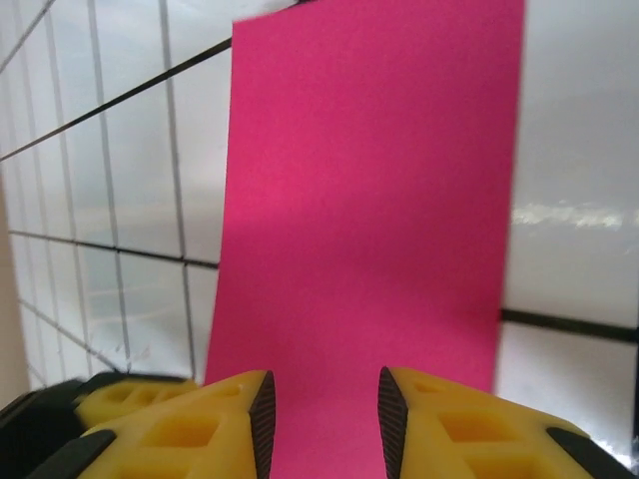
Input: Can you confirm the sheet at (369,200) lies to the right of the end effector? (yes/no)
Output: Yes
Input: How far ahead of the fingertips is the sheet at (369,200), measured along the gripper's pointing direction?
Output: About 5.4 cm
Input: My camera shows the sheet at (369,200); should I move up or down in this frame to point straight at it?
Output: Up
